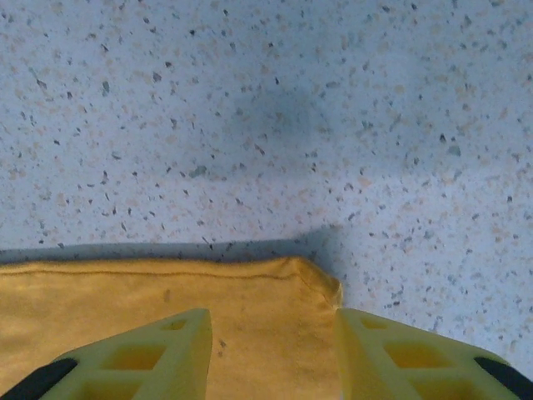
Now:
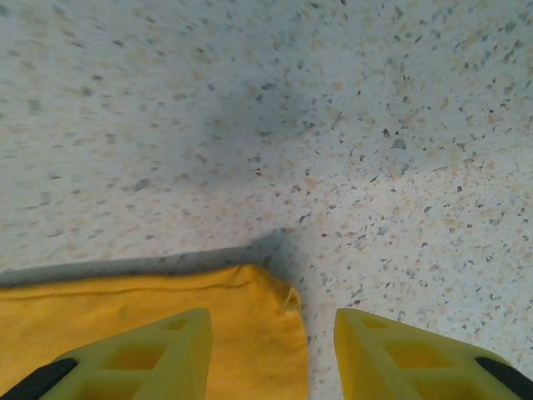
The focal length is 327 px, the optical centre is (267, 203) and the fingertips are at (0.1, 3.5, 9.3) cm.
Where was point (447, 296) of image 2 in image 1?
[486, 305]
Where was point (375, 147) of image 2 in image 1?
[430, 152]
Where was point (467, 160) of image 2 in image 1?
[520, 171]
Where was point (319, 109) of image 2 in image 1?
[379, 110]
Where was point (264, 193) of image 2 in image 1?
[317, 189]
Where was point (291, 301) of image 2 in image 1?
[339, 296]
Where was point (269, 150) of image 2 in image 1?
[326, 147]
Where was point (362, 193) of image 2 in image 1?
[413, 196]
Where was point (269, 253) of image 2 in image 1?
[315, 248]
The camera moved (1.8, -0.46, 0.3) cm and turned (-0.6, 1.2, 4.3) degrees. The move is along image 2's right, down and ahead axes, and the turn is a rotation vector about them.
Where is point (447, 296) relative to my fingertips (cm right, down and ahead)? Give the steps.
In image 1: (486, 305)
Lens distortion: small
Corrected for the turn = (486, 305) rotated by (0.6, -1.2, -4.3) degrees = (482, 284)
Disparity in x = 482 - 447 = 35 px
Pixels from centre = 482 - 267 = 215 px
Depth = (focal length * move right - pixels from centre * move ahead) / disparity = (327 * 1.8 - 215 * 0.3) / 35 = (588.6 - 64.5) / 35 = 524.1 / 35 = 15.0 cm
Right of the camera = (x - centre x) * depth / focal length = (447 - 267) * 15.0 / 327 = 8.3 cm
Down from the camera = (y - centre y) * depth / focal length = (296 - 203) * 15.0 / 327 = 4.3 cm
From the fingertips = (right, down, depth) - fingertips = (8.3, 4.3, 15.0) - (0.1, 3.5, 9.3) = (8.2, 0.8, 5.7) cm
Would the fingertips close on that exact spot? no
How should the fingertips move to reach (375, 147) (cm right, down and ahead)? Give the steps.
In image 1: (430, 152)
Lens distortion: small
Corrected for the turn = (430, 152) rotated by (0.6, -1.2, -4.3) degrees = (417, 137)
Disparity in x = 417 - 375 = 42 px
Pixels from centre = 417 - 267 = 150 px
Depth = (focal length * move right - pixels from centre * move ahead) / disparity = (327 * 1.8 - 150 * 0.3) / 42 = (588.6 - 45) / 42 = 543.6 / 42 = 12.9 cm
Right of the camera = (x - centre x) * depth / focal length = (375 - 267) * 12.9 / 327 = 4.3 cm
Down from the camera = (y - centre y) * depth / focal length = (147 - 203) * 12.9 / 327 = -2.2 cm
From the fingertips = (right, down, depth) - fingertips = (4.3, -2.2, 12.9) - (0.1, 3.5, 9.3) = (4.2, -5.7, 3.6) cm
Would the fingertips close on that exact spot? no
